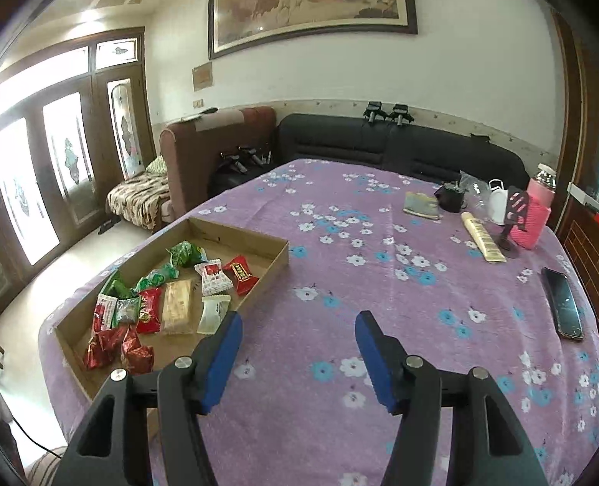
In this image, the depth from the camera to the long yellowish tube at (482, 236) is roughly 35.2 centimeters.
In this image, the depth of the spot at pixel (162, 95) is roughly 227.8 centimeters.
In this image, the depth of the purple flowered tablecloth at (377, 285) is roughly 29.5 centimeters.
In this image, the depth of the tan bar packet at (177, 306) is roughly 25.1 centimeters.
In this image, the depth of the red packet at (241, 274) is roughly 29.0 centimeters.
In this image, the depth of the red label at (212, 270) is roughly 28.9 centimeters.
